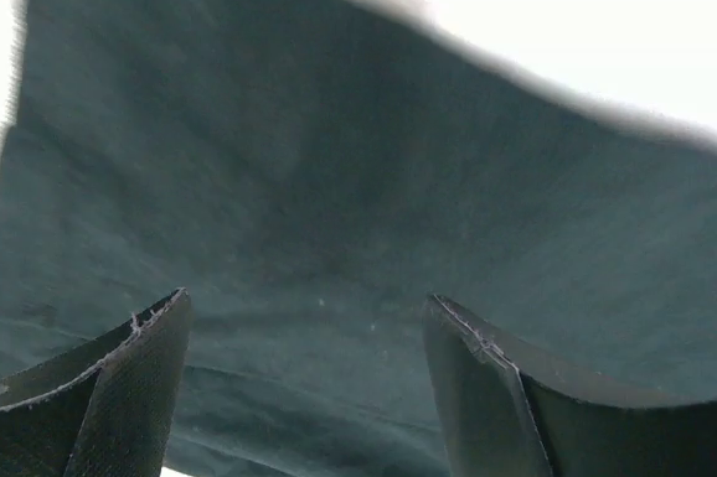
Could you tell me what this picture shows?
A close-up of dark, blue-green fabric with soft wrinkles, with two dark gripper fingers reaching in from the lower corners and bright white areas at the edges.

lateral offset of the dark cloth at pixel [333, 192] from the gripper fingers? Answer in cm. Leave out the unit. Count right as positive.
0.8

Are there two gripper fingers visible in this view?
Yes, two of them.

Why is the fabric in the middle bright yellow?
It isn't yellow; it's a dark blue-green.

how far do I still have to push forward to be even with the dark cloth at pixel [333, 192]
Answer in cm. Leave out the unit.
3.9

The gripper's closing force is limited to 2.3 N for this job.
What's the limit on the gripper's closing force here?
2.3 N

